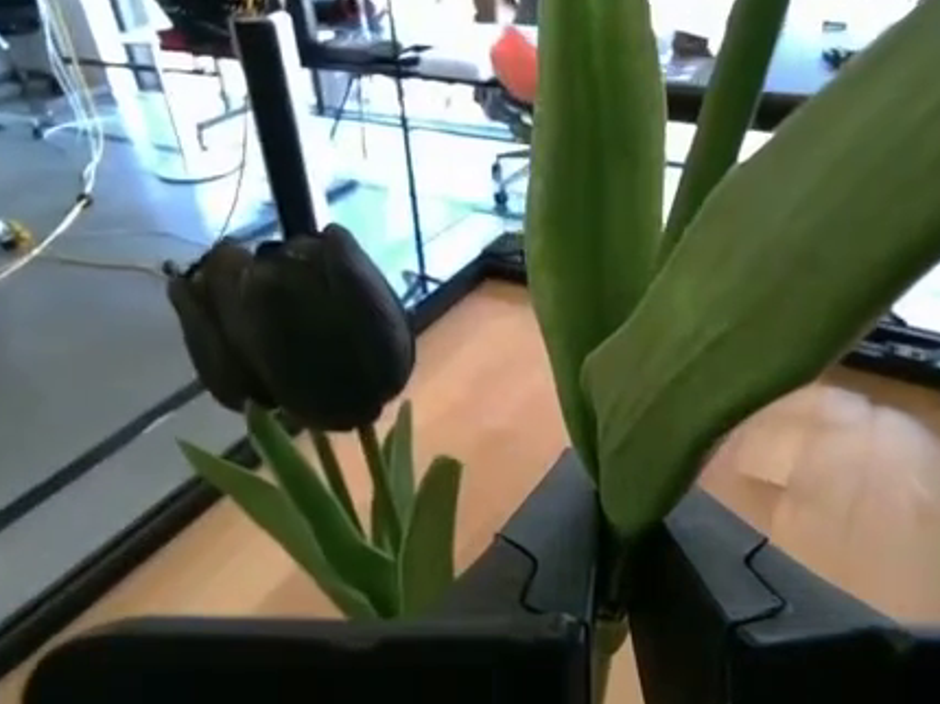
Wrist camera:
Hey, quick question: would the dark-headed artificial tulip at pixel 324,311 be narrow enough for the gripper if the fingers open to 5 cm? (yes/no)
Yes

which direction in depth does the green stem at pixel 748,81 travel to get to the dark-headed artificial tulip at pixel 324,311: farther from the camera or closer to it?
Farther

Ignoring left and right, is the green stem at pixel 748,81 up or down from the dark-headed artificial tulip at pixel 324,311 in the picture?
Up

Where is the green stem at pixel 748,81 relative to the dark-headed artificial tulip at pixel 324,311 in the image, left or right?
Right

